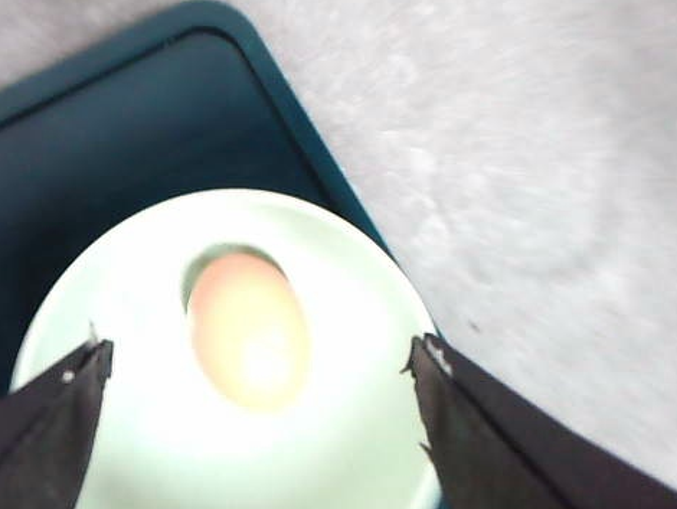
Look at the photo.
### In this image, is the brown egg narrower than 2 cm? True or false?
False

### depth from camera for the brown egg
The estimated depth of the brown egg from the camera is 24.2 cm.

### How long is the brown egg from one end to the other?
Measured along its longest side, the brown egg is about 6.2 cm.

